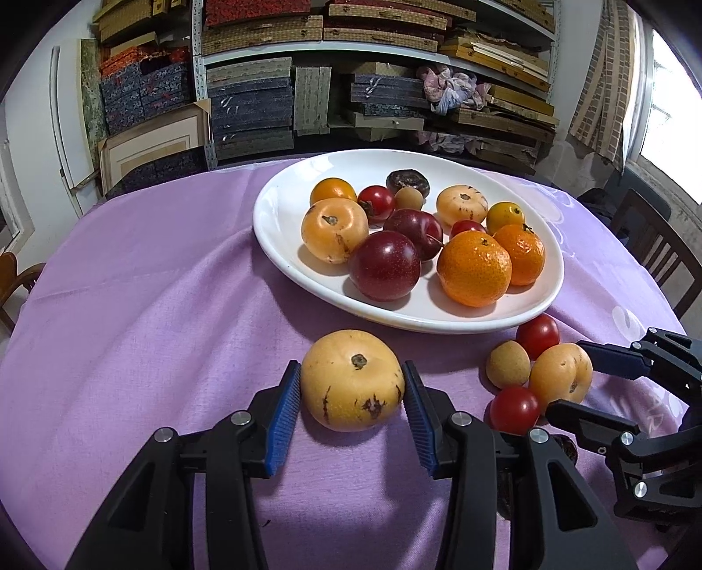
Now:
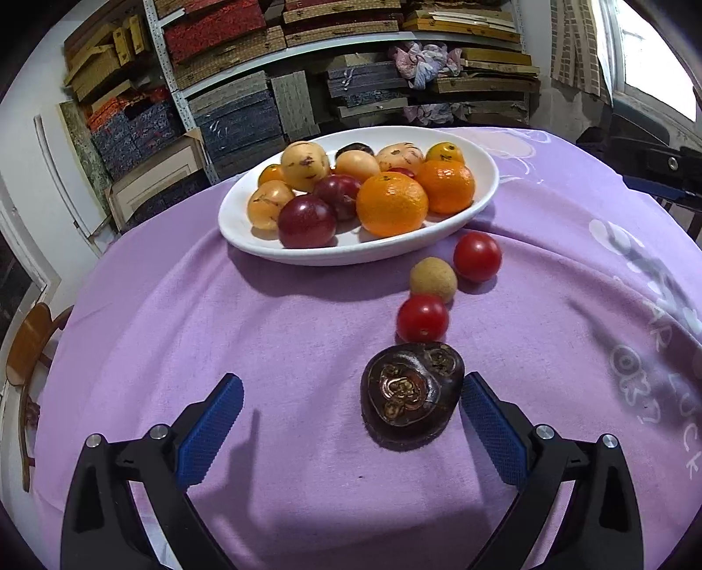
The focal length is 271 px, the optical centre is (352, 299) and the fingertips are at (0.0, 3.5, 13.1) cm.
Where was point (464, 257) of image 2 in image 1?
[532, 340]
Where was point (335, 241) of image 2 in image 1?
[409, 296]
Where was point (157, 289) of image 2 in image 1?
[165, 298]
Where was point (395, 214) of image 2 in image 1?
[488, 286]
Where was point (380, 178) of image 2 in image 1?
[476, 239]
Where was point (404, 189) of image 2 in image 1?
[501, 260]
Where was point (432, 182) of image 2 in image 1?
[517, 254]
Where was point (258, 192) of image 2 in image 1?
[324, 209]
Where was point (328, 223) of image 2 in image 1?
[412, 275]
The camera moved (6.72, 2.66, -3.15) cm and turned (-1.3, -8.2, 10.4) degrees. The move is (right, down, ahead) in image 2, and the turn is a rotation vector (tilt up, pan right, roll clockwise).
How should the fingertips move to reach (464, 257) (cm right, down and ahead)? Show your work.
Match in image 1: (532, 340)
Lens distortion: too large to triangulate
Depth ≈ 14.5 cm
Right of the camera ≈ 6.4 cm
Down from the camera ≈ -2.4 cm
Offset = (right, down, depth) - fingertips = (6.4, -2.4, 14.5) - (0.0, 3.5, 13.1) = (6.4, -5.9, 1.4) cm
If I closed now, would that point be between the fingertips? no
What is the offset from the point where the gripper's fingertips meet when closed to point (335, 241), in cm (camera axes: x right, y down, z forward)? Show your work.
Match in image 1: (409, 296)
Lens distortion: small
Without the rotation = (409, 296) rotated by (1.3, 8.2, -10.4) degrees = (449, 275)
Disparity in x = 449 - 335 = 114 px
Pixels from centre = 449 - 352 = 97 px
Depth = (focal length * move right - pixels from centre * move ahead) / disparity = (271 * 6.72 - 97 * (-3.15)) / 114 = (1821.12 - (-305.55)) / 114 = 2126.67 / 114 = 18.7 cm
Right of the camera = (x - centre x) * depth / focal length = (335 - 352) * 18.7 / 271 = -1.2 cm
Down from the camera = (y - centre y) * depth / focal length = (241 - 299) * 18.7 / 271 = -4.0 cm
Offset = (right, down, depth) - fingertips = (-1.2, -4.0, 18.7) - (0.0, 3.5, 13.1) = (-1.2, -7.5, 5.6) cm
If I closed now, would that point be between the fingertips? no
